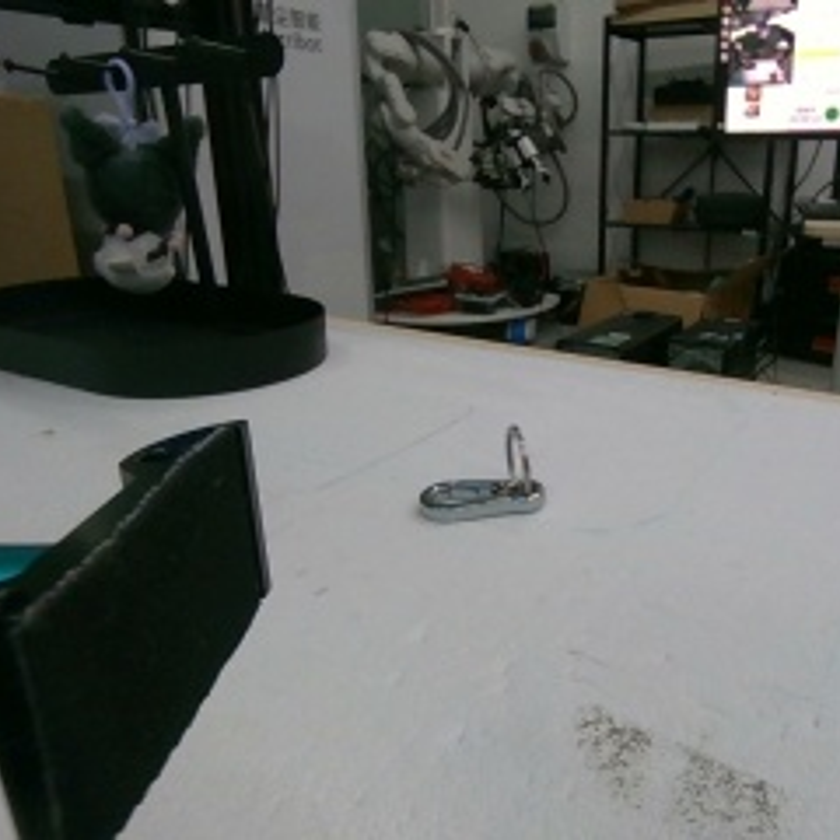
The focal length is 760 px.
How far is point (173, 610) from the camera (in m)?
0.071
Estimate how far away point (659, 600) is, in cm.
23.6
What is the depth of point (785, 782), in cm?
16.8
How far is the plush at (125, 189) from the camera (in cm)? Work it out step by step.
Actual span ~ 11.2 cm
Edges: (117, 283), (131, 123)
Span in the image = sqrt((131 - 117)**2 + (283 - 123)**2) = 161 px
Distance = focal length * actual span / span in the image = 760 * 11.2 / 161 = 52.9 cm
